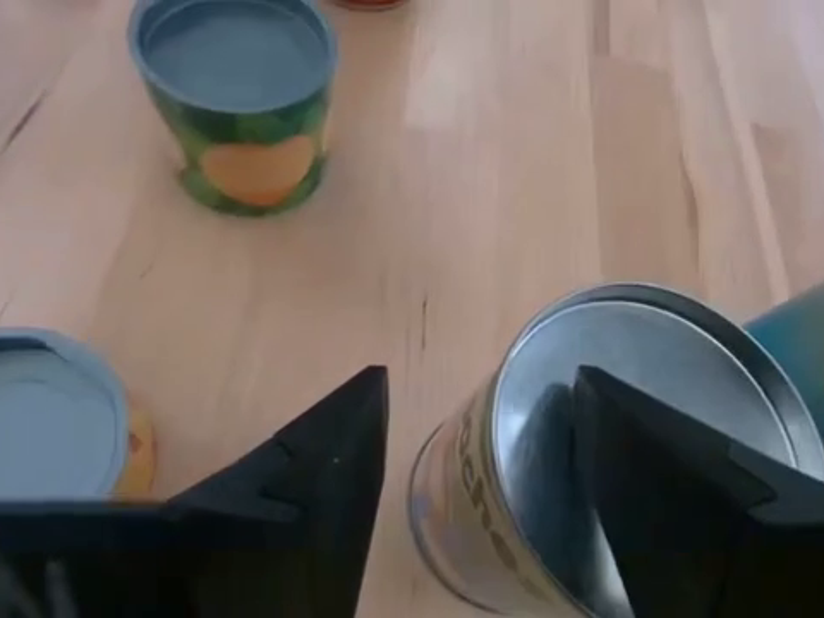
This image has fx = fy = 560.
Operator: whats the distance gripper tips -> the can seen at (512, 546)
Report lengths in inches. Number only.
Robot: 1.0
